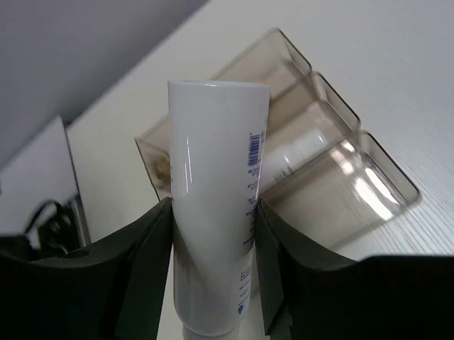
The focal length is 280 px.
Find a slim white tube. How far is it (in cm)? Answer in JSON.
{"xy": [218, 117], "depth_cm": 10.3}
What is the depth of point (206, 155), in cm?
10.8
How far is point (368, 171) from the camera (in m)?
0.295
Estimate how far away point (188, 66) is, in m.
0.449
